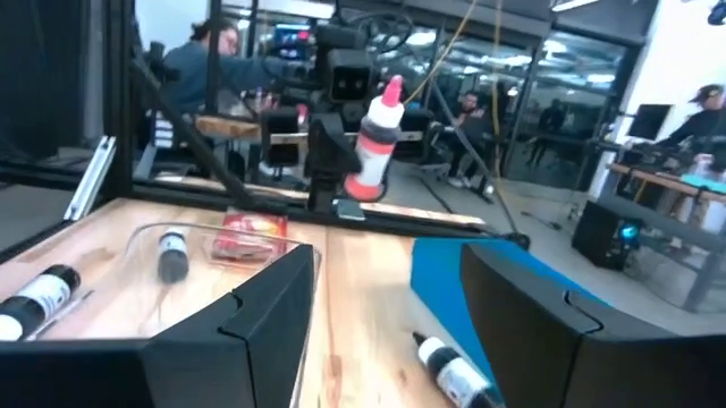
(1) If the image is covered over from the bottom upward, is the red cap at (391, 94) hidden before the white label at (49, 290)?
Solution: no
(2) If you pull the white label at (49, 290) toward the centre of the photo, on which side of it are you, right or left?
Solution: right
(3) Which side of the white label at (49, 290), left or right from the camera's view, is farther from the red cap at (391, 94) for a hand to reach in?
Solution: left
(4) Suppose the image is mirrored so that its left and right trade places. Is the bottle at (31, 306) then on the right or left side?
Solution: right
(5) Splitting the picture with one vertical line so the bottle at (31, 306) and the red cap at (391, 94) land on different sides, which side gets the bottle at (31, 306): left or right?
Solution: left
